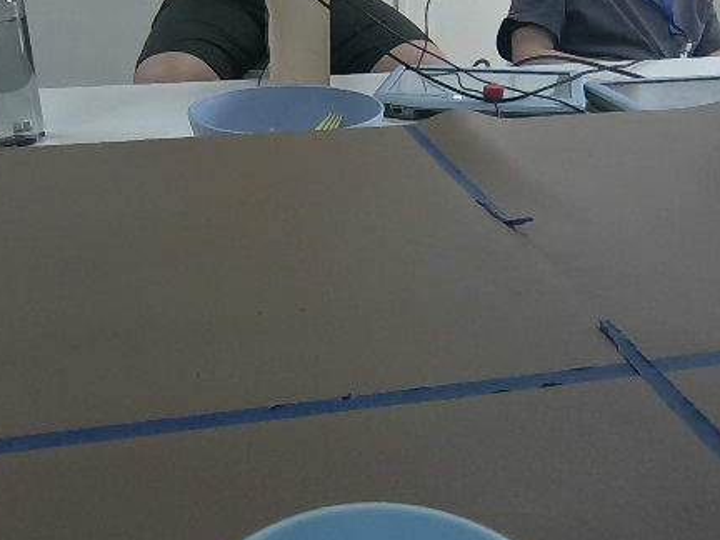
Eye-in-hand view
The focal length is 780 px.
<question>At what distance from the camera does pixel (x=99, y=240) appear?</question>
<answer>47.3 cm.</answer>
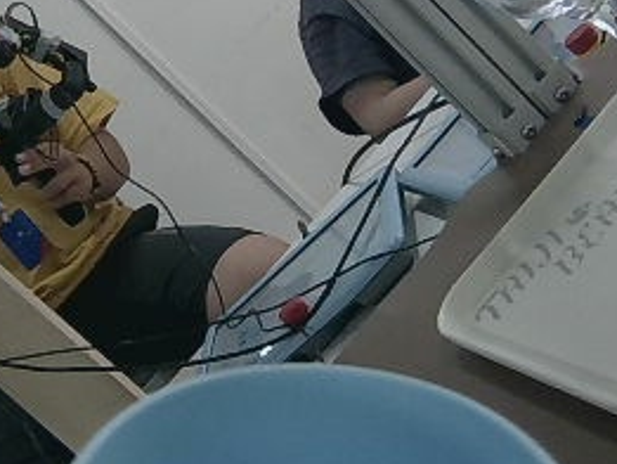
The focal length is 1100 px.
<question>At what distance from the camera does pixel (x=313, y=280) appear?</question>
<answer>112.7 cm.</answer>
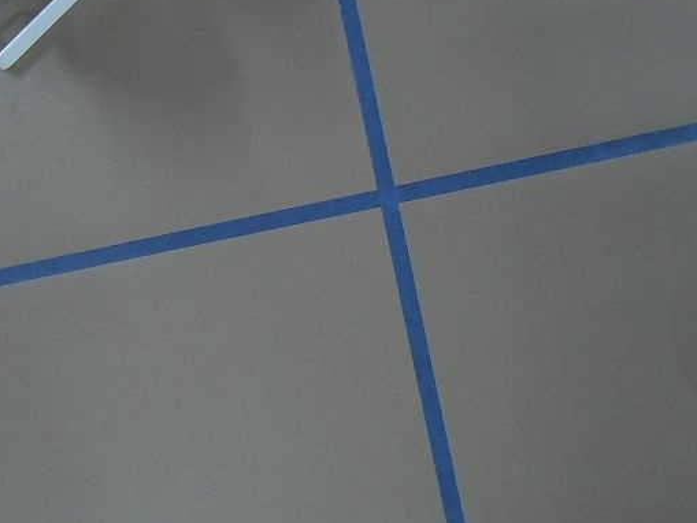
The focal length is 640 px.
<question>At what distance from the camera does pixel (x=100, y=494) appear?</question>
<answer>36.9 cm.</answer>
